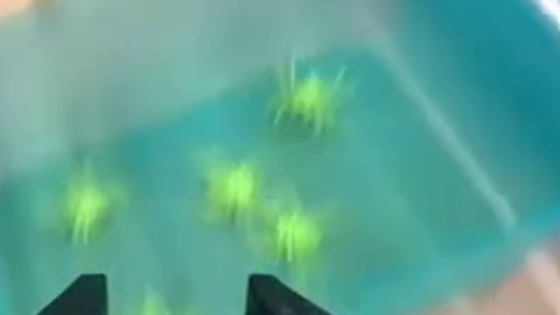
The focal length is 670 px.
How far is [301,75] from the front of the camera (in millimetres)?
266

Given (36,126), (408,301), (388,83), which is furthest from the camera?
(388,83)

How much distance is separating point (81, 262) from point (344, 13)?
138 millimetres

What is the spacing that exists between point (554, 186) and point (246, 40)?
11.6 centimetres

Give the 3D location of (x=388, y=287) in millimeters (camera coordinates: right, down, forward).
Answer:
(33, 41, 221)

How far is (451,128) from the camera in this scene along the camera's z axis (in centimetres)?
25.3

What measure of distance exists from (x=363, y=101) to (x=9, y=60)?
12.9 cm

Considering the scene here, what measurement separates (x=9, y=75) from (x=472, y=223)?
16.2 cm

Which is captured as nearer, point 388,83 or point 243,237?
point 243,237

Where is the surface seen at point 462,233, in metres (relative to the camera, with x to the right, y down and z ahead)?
(0.057, 0.025, 0.233)

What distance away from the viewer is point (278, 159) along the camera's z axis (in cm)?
24.7

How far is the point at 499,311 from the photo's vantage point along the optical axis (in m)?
0.222

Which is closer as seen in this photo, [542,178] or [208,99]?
[542,178]

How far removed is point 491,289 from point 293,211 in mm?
66

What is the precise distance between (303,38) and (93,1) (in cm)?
8.9

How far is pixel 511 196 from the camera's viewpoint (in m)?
0.239

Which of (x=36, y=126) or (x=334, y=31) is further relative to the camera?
(x=334, y=31)

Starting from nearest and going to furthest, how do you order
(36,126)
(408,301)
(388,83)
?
(408,301)
(36,126)
(388,83)

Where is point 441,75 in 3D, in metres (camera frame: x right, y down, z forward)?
(0.055, -0.029, 0.258)

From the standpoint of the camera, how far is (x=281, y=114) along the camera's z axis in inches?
10.15

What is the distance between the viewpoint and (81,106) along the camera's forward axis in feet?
0.821

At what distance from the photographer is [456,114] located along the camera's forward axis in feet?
0.832

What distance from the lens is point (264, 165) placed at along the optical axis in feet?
0.808
